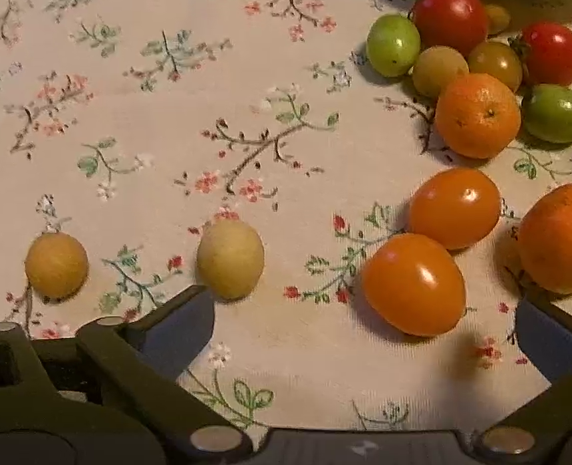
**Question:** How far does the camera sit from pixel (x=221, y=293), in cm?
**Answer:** The camera is 17.4 centimeters from pixel (x=221, y=293).

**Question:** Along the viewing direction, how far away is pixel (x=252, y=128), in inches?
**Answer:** It's roughly 8.6 inches from the lens.

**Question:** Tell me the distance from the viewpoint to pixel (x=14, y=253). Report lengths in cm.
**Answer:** The depth is 19.4 centimeters.

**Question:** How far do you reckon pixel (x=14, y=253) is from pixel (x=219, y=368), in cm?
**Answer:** Approximately 10.6 centimeters.

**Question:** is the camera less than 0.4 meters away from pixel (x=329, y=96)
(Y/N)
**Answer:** Y

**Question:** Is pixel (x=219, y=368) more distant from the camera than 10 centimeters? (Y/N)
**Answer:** Y

